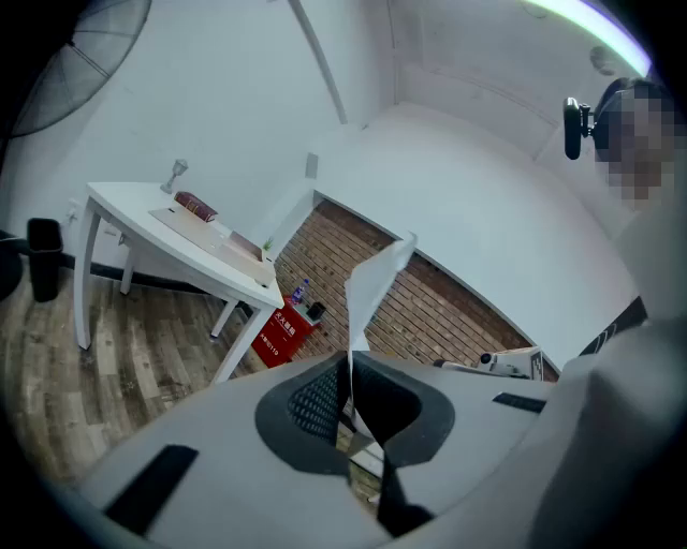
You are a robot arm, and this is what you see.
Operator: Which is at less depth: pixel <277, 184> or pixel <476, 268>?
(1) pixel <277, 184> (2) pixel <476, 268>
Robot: 2
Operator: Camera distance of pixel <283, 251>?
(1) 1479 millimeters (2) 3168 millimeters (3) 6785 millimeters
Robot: 1
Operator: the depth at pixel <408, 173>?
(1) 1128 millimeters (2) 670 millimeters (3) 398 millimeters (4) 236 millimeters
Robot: 1
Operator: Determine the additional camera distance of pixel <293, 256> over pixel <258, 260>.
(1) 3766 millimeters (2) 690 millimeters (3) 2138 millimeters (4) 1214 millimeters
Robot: 2
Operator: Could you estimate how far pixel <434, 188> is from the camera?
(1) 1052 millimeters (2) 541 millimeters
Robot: 1
